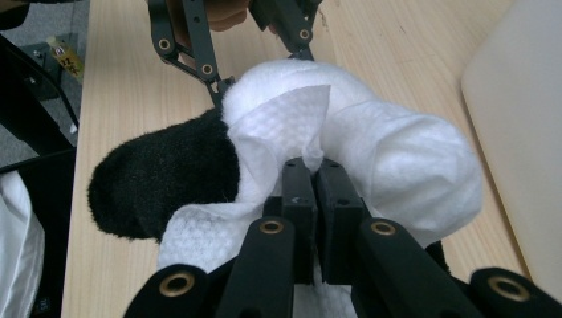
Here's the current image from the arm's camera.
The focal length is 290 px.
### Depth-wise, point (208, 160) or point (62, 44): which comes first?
Point (208, 160)

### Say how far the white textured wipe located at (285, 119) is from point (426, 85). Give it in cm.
22.9 centimeters

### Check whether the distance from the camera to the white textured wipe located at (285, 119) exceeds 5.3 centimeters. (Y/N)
Y

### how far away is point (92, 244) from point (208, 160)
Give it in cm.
16.0 centimeters

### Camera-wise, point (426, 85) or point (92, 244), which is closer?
Point (92, 244)

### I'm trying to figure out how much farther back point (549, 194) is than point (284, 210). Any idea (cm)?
10.4 centimeters

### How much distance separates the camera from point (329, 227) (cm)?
7.5 centimeters

